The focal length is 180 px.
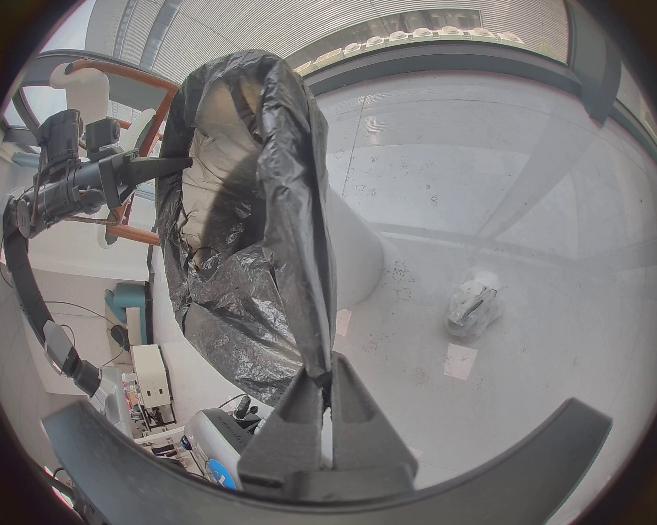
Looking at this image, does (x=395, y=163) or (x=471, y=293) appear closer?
(x=471, y=293)

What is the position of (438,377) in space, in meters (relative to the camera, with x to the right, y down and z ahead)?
(0.190, 0.197, 0.241)

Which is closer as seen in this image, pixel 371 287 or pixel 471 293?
pixel 471 293

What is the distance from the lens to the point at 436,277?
0.884 feet

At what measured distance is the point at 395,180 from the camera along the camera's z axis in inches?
12.72

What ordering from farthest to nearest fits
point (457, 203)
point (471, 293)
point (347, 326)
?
point (347, 326)
point (457, 203)
point (471, 293)

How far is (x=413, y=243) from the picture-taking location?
0.296 metres

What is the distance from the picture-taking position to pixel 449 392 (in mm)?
226

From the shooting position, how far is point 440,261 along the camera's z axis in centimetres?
26.8

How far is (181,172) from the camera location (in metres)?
0.158

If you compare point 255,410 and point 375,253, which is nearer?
point 375,253

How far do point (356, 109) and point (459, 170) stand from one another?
0.328 metres

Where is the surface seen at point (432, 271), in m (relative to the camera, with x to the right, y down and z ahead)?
(0.177, 0.015, 0.274)

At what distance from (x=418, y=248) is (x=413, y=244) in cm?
1.2

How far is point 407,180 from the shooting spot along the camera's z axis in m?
0.311

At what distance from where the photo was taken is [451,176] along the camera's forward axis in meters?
0.264

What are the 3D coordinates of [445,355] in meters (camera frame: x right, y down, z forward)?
(0.196, 0.155, 0.243)

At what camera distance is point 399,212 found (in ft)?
1.034

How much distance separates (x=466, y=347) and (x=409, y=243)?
8.06 inches

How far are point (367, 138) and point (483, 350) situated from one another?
1.604 feet

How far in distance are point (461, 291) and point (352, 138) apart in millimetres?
413

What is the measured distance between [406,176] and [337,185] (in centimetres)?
15.8

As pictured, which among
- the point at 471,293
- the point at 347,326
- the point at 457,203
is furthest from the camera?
the point at 347,326
